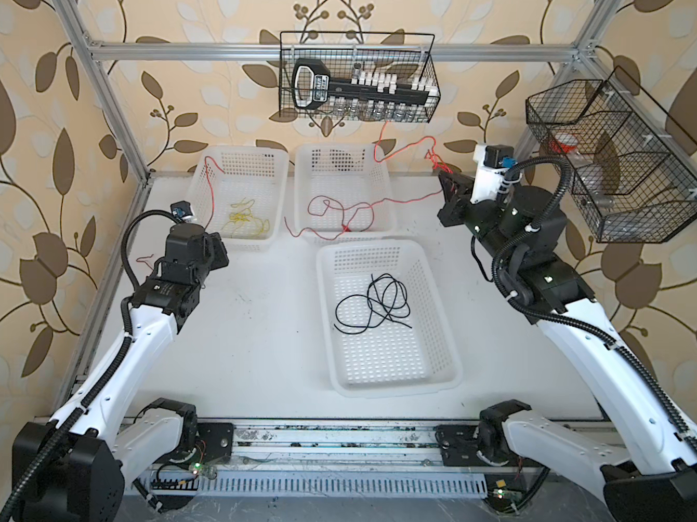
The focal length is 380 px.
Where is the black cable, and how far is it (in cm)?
(384, 300), 93.0 cm
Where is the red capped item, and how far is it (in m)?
(564, 143), 0.816 m
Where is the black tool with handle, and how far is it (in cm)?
(313, 87), 85.3 cm
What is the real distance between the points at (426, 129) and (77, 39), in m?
0.93
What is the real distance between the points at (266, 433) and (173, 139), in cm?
83.4
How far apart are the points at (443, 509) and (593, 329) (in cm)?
47.5
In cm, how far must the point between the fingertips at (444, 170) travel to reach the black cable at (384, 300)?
38.2
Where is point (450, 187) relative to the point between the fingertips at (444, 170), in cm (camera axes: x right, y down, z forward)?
0.5, 3.1, -1.5
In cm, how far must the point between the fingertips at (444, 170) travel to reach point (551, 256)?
22.5
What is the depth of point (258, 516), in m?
0.69
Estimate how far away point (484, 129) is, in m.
1.12
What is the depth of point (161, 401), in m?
0.69
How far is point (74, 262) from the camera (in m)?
0.92
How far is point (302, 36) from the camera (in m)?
0.92
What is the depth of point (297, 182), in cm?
106.2
